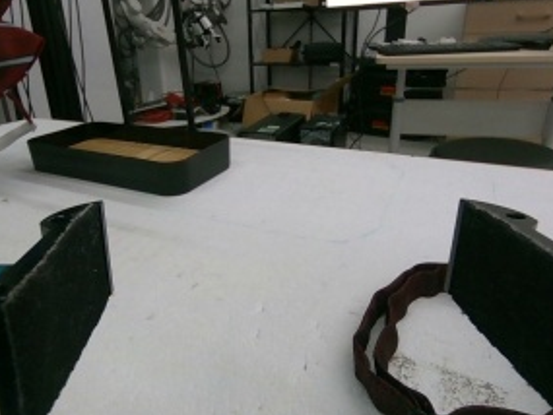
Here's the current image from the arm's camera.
Depth reading at the spot at pixel [292, 348], in cm? Approximately 18.7cm.
Depth reading at the spot at pixel [181, 241], in cm? Approximately 27.6cm.
Depth reading at the spot at pixel [214, 369], in cm? Approximately 17.5cm.
Depth reading at the spot at pixel [76, 115], in cm? Approximately 141.5cm.
Depth reading at the spot at pixel [146, 384], in cm? Approximately 16.7cm.
